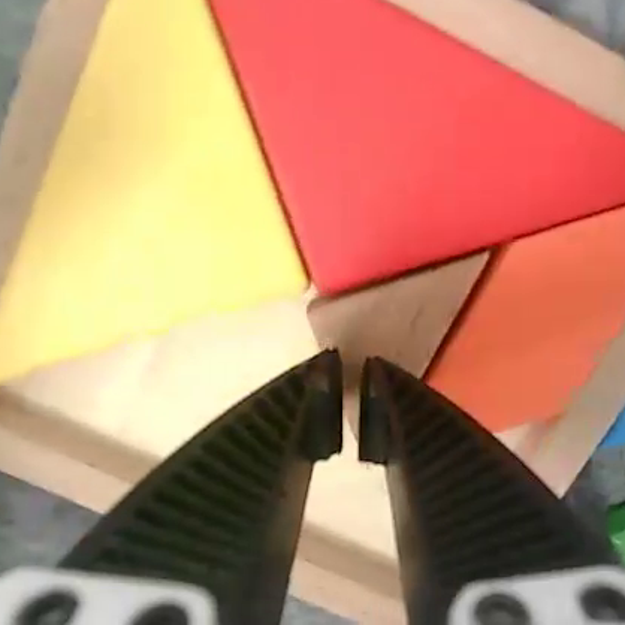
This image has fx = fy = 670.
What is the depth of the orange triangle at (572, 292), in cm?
12.2
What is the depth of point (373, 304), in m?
0.122
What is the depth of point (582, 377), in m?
0.125
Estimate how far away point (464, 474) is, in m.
0.095
